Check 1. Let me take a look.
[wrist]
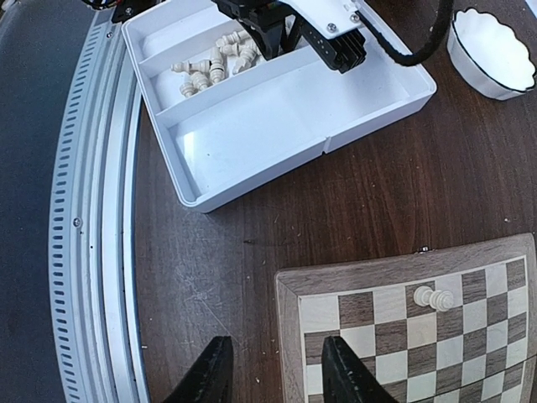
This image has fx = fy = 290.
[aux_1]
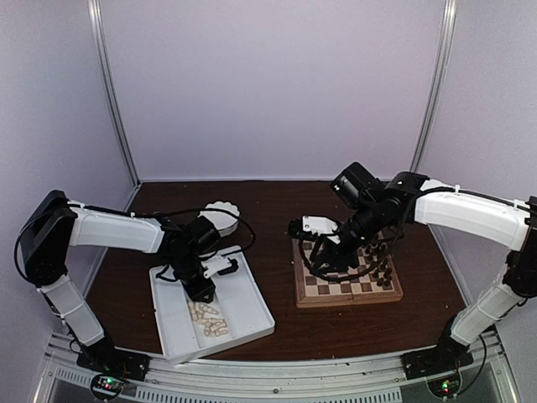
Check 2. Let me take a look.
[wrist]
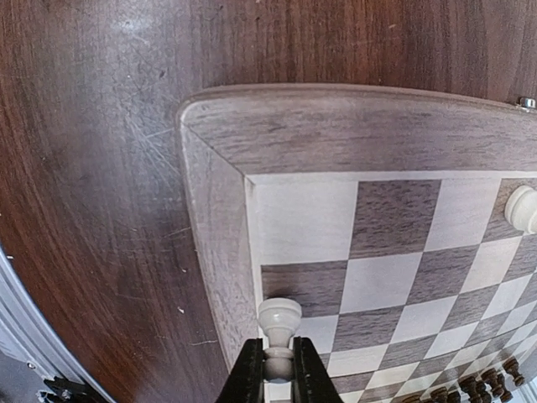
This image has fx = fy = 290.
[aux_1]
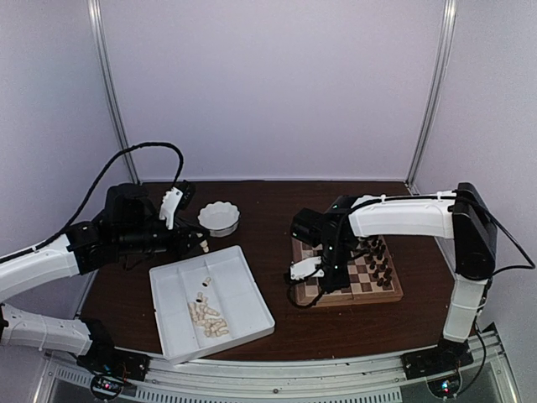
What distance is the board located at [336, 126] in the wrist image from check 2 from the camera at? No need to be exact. 7 cm.
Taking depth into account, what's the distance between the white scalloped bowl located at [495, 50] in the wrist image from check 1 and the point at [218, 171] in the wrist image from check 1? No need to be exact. 42 cm.
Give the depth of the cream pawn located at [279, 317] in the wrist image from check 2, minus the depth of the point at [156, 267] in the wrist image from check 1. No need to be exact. -17 cm.
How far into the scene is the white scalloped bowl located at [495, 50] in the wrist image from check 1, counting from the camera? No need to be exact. 28 cm.
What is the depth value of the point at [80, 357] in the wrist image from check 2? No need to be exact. 17 cm.
